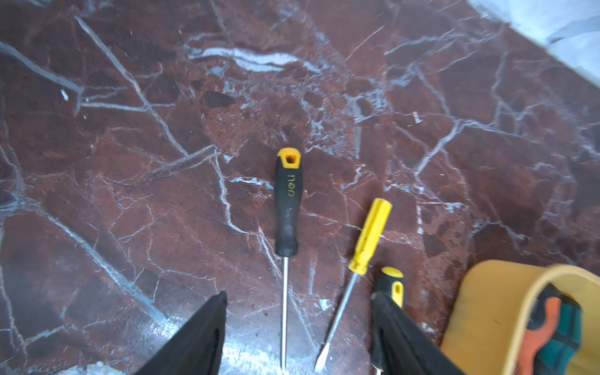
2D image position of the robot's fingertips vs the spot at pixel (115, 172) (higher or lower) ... lower
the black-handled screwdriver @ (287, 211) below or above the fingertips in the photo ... above
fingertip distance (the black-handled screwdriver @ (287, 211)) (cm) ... 9
